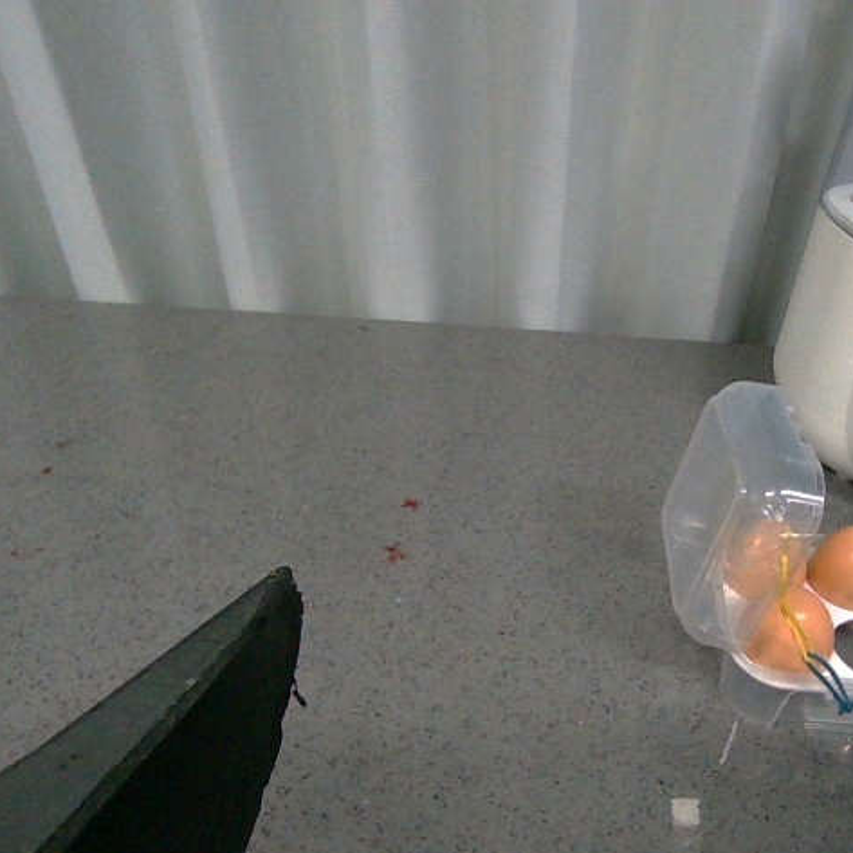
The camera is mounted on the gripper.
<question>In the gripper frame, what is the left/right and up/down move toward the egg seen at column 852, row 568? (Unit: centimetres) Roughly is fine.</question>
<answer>right by 15 cm, down by 16 cm</answer>
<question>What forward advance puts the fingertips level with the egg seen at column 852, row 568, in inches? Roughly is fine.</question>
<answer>8 in</answer>
